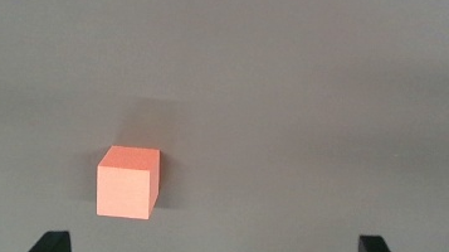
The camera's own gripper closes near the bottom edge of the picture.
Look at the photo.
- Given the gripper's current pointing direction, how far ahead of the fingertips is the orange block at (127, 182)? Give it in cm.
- 38.0 cm.
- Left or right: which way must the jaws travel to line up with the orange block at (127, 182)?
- Left.
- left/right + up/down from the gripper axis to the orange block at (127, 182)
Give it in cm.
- 12.6 cm to the left; 11.7 cm down.
